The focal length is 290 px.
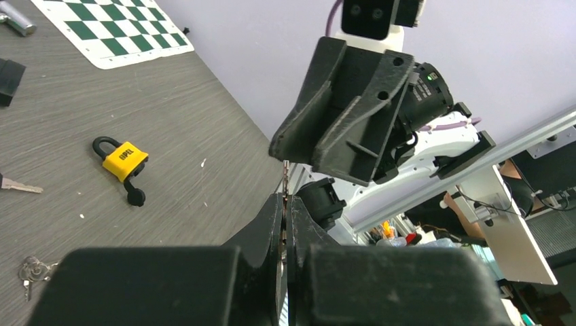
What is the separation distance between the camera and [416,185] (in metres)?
0.83

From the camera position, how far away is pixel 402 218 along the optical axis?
53.78 inches

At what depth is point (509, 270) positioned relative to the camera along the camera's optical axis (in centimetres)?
93.9

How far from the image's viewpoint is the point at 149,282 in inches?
1.24

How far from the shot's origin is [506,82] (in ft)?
2.21

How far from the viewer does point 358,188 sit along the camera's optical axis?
51.8 centimetres

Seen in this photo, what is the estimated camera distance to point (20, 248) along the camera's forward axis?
27.2 centimetres

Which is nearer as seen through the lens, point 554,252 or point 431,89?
point 431,89

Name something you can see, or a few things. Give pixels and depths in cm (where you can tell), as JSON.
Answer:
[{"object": "yellow padlock", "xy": [121, 157], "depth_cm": 38.1}, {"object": "thin key blade", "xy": [286, 173]}]

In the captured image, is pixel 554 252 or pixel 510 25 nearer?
pixel 510 25

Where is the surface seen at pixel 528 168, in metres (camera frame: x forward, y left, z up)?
(0.819, -0.677, -0.012)

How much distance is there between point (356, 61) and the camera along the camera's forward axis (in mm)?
226

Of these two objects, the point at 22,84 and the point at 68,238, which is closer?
the point at 68,238

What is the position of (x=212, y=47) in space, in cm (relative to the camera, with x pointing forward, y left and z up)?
(78.4, 20.1, 31.2)

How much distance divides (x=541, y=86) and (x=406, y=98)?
60.6cm

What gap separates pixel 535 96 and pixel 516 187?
339 mm

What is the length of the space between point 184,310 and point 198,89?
2.266 ft

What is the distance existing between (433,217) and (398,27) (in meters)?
1.43
